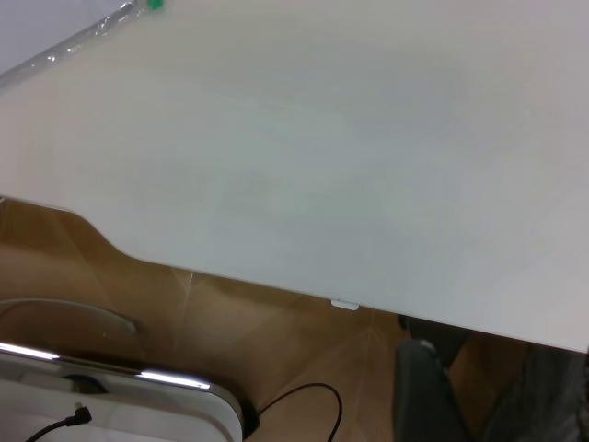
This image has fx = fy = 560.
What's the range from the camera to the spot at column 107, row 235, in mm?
416 mm

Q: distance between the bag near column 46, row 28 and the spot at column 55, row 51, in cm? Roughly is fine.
2 cm

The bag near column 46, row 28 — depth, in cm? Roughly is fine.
43 cm

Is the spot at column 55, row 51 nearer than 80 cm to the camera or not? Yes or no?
yes

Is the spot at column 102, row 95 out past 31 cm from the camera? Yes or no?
yes

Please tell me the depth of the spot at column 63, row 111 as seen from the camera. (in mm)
424 mm

